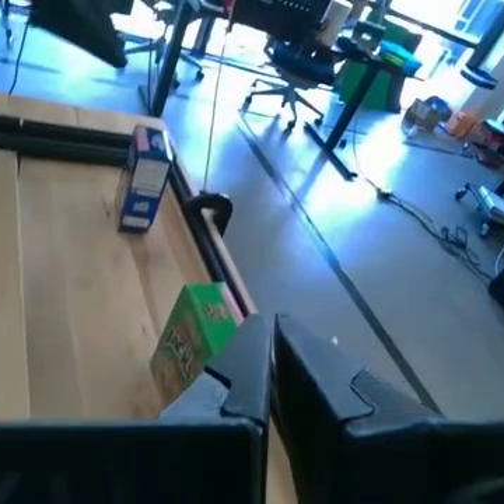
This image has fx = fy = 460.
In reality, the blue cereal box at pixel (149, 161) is 0.06 meters wide.
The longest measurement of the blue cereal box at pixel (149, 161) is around 0.14 meters.
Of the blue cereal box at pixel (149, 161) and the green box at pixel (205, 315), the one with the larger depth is the blue cereal box.
